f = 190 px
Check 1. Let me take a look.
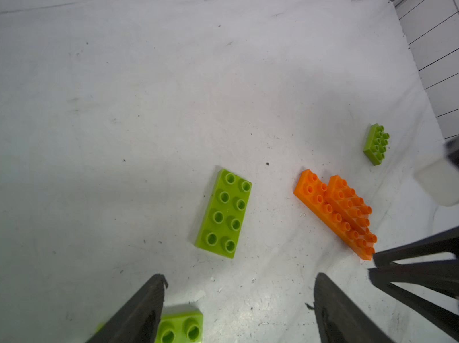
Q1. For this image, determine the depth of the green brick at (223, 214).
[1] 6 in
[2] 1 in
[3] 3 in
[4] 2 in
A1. 1

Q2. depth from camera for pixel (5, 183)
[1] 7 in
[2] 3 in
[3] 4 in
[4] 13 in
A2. 3

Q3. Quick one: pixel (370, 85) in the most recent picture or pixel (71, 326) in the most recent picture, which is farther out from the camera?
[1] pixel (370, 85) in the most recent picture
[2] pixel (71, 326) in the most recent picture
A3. 1

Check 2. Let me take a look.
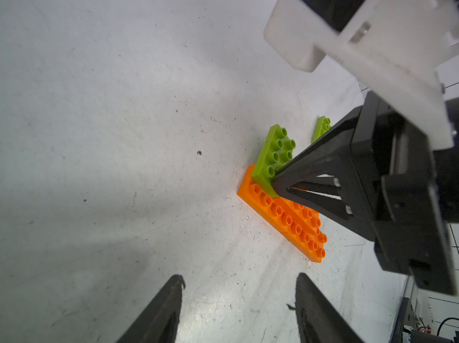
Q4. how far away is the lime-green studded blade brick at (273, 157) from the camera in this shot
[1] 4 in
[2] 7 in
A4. 2

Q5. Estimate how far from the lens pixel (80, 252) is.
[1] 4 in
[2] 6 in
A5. 1

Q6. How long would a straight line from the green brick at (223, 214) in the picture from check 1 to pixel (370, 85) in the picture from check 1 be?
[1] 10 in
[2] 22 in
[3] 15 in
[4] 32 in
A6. 3

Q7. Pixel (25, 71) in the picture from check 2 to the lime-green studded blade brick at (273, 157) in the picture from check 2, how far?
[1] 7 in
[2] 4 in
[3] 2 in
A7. 1

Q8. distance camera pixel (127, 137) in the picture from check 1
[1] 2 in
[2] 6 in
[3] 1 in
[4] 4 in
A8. 2

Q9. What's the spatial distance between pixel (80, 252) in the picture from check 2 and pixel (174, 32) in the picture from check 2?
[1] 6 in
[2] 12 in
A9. 1

